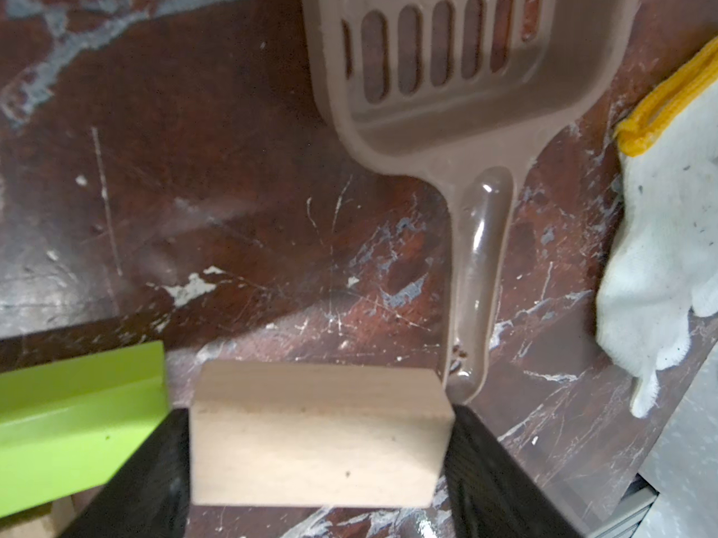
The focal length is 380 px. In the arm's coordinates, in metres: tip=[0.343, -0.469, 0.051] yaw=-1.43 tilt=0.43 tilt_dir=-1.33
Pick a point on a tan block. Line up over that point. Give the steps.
Tan block: pixel (309, 403)
Going straight down, the gripper lands at: (319, 426)
Gap right in the picture ≈ -0.005 m
Gap up in the picture ≈ 0.015 m
Picture right, in the arm's axes = (cos(yaw), sin(yaw)) = (cos(-1.43), sin(-1.43)) = (0.140, -0.990)
Picture up, in the arm's axes = (-sin(yaw), cos(yaw)) = (0.990, 0.140)
Move = gap right × picture right + gap up × picture up = -0.005 × (0.140, -0.990) + 0.015 × (0.990, 0.140) = (0.014, 0.007) m
Target = tip + move = (0.343, -0.469) + (0.014, 0.007) = (0.357, -0.462) m
Distance to move = √(0.014² + 0.007²) = 0.016 m
Lined up before moving (within 0.02 m)? 0.016 < 0.02, so yes
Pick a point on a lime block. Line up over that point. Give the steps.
Lime block: pixel (6, 437)
Going straight down, the gripper lands at: (319, 426)
Gap right in the picture ≈ -0.067 m
Gap up in the picture ≈ 0.009 m (measured in the arm's xy plane; from this camera angle, the point appears below the landing spot)
Picture right, in the arm's axes = (cos(yaw), sin(yaw)) = (cos(-1.43), sin(-1.43)) = (0.140, -0.990)
Picture up, in the arm's axes = (-sin(yaw), cos(yaw)) = (0.990, 0.140)
Move = gap right × picture right + gap up × picture up = -0.067 × (0.140, -0.990) + 0.009 × (0.990, 0.140) = (0.000, 0.068) m
Target = tip + move = (0.343, -0.469) + (0.000, 0.068) = (0.343, -0.401) m
Distance to move = √(0.000² + 0.068²) = 0.068 m
Lined up before moving (within 0.02 m)? 0.068 ≥ 0.02, so no
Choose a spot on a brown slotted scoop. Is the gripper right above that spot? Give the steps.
Brown slotted scoop: pixel (455, 53)
Going straight down, the gripper lands at: (319, 426)
Gap right in the picture ≈ 0.056 m
Gap up in the picture ≈ 0.080 m
Picture right, in the arm's axes = (cos(yaw), sin(yaw)) = (cos(-1.43), sin(-1.43)) = (0.140, -0.990)
Picture up, in the arm's axes = (-sin(yaw), cos(yaw)) = (0.990, 0.140)
Move = gap right × picture right + gap up × picture up = 0.056 × (0.140, -0.990) + 0.080 × (0.990, 0.140) = (0.087, -0.044) m
Target = tip + move = (0.343, -0.469) + (0.087, -0.044) = (0.430, -0.513) m
Distance to move = √(0.087² + (-0.044)²) = 0.097 m
Lined up (within 0.02 m)? 0.097 ≥ 0.02, so no
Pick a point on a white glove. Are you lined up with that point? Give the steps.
White glove: pixel (694, 204)
Going straight down, the gripper lands at: (319, 426)
Gap right in the picture ≈ 0.200 m
Gap up in the picture ≈ 0.015 m
Picture right, in the arm's axes = (cos(yaw), sin(yaw)) = (cos(-1.43), sin(-1.43)) = (0.140, -0.990)
Picture up, in the arm's axes = (-sin(yaw), cos(yaw)) = (0.990, 0.140)
Move = gap right × picture right + gap up × picture up = 0.200 × (0.140, -0.990) + 0.015 × (0.990, 0.140) = (0.043, -0.196) m
Target = tip + move = (0.343, -0.469) + (0.043, -0.196) = (0.386, -0.665) m
Distance to move = √(0.043² + (-0.196)²) = 0.201 m
Lined up (within 0.02 m)? 0.201 ≥ 0.02, so no
